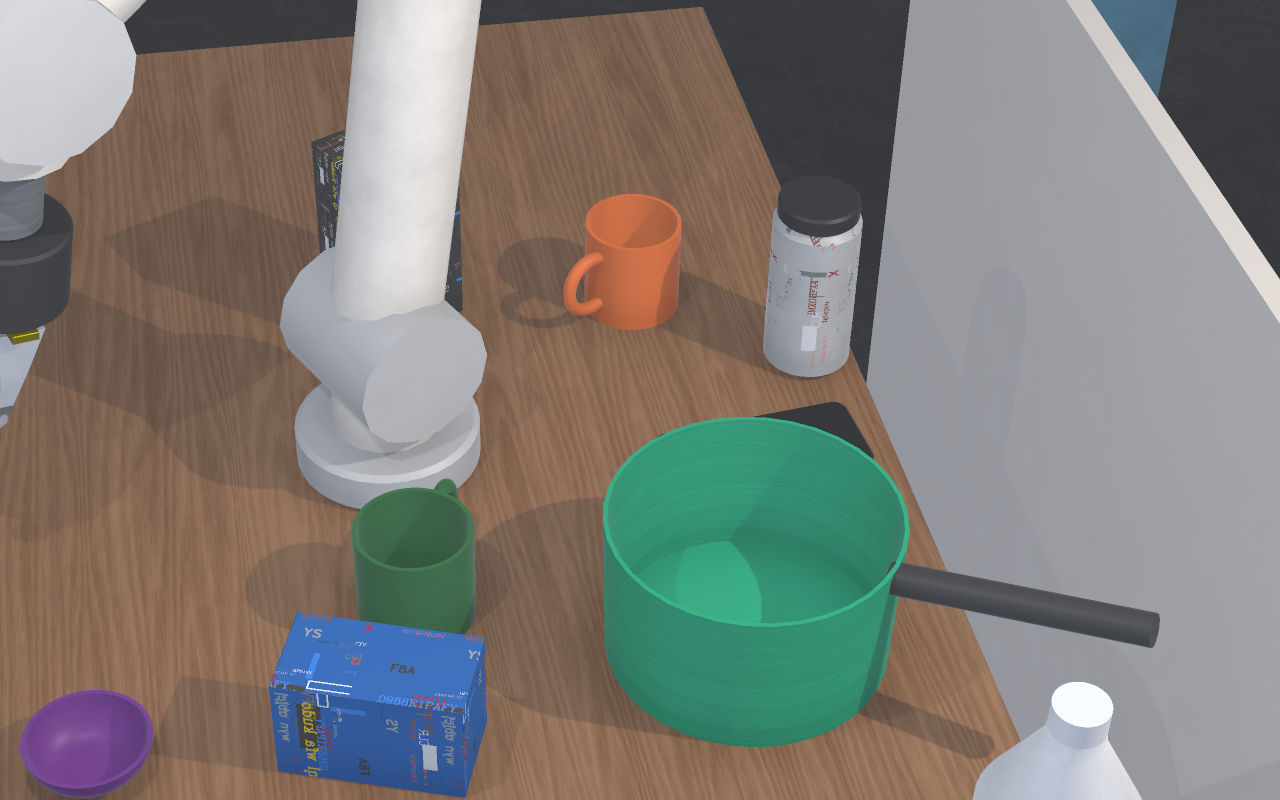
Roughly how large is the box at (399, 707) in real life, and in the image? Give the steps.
Physical size ~ 14.3 cm
Edge pixels: (269, 689), (486, 719)
Size in pixels = sqrt((486 - 269)**2 + (719 - 689)**2) = 219 px
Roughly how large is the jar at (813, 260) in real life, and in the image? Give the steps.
Physical size ~ 15.9 cm
Edge pixels: (802, 377), (822, 176)
Size in pixels = sqrt((822 - 802)**2 + (377 - 176)**2) = 202 px
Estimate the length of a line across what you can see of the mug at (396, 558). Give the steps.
Physical size ~ 8.0 cm
Edge pixels: (354, 561), (474, 555)
Size in pixels = sqrt((474 - 354)**2 + (561 - 555)**2) = 120 px
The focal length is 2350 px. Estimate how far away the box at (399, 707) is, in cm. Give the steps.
Distance from the camera = focal length * physical size / size in pixels = 2350 * 14.3 / 219 = 153.4 cm
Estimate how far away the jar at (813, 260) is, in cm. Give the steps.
Distance from the camera = focal length * physical size / size in pixels = 2350 * 15.9 / 202 = 185.0 cm
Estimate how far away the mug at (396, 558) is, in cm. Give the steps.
Distance from the camera = focal length * physical size / size in pixels = 2350 * 8.0 / 120 = 156.7 cm
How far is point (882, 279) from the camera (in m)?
2.506
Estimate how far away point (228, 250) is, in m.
1.928
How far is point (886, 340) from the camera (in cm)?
251.7
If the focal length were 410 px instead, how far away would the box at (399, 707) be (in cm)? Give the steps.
Distance from the camera = focal length * physical size / size in pixels = 410 * 14.3 / 219 = 26.8 cm
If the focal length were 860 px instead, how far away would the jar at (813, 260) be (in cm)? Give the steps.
Distance from the camera = focal length * physical size / size in pixels = 860 * 15.9 / 202 = 67.7 cm
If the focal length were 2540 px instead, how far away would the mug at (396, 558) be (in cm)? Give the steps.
Distance from the camera = focal length * physical size / size in pixels = 2540 * 8.0 / 120 = 169.3 cm
